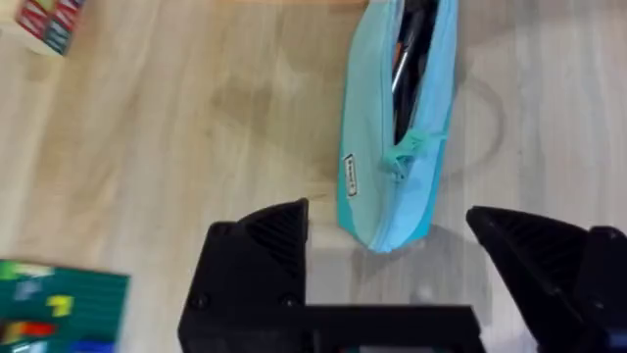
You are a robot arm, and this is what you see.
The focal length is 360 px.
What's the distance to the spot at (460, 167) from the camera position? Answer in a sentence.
The range from the camera to the spot at (460, 167) is 33 cm.
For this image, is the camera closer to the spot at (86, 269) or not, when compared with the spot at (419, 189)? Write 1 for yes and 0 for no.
0
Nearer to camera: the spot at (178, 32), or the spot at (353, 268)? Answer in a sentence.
Of the spot at (178, 32) and the spot at (353, 268), the shallower in depth is the spot at (353, 268).
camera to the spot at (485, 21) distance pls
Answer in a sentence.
In camera coordinates, the spot at (485, 21) has a depth of 35 cm.
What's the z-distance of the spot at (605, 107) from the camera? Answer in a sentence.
The range from the camera to the spot at (605, 107) is 32 cm.
